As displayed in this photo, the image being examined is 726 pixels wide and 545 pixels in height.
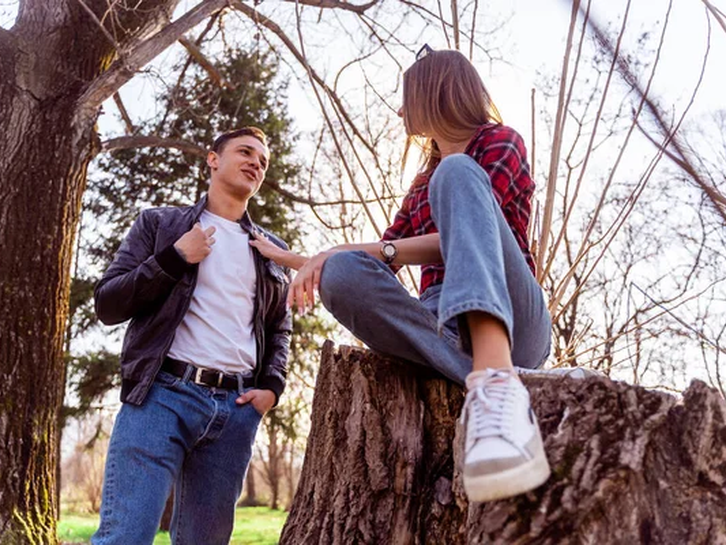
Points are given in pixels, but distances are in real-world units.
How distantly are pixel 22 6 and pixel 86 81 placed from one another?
0.60m

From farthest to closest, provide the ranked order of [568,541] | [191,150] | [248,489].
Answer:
[248,489]
[191,150]
[568,541]

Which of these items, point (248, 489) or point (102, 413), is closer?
point (102, 413)

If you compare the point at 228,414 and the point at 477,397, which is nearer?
the point at 477,397

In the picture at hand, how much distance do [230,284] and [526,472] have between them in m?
1.53

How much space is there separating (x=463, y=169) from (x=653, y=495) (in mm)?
790

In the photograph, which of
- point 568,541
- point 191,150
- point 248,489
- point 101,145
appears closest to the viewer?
point 568,541

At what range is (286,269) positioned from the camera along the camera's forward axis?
2832 millimetres

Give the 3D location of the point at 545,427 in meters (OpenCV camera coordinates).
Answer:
(0.40, 0.34, 1.52)

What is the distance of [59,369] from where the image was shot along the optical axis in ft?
12.5

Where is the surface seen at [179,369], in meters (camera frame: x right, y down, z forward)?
(-0.61, 0.32, 2.34)

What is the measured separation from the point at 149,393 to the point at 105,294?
36 cm

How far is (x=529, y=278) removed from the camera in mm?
1712

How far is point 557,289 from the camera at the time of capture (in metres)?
2.91

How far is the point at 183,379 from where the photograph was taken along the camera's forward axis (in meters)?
2.32

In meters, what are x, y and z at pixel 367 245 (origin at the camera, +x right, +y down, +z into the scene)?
(0.01, -0.07, 1.98)

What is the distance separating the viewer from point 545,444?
1432mm

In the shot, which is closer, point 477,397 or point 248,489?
point 477,397

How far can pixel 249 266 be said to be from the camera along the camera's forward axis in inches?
103

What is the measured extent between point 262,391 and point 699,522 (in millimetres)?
1500

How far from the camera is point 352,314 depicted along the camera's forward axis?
1.84 metres

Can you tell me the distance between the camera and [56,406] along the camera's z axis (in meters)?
3.81

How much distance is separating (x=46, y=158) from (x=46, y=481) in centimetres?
174
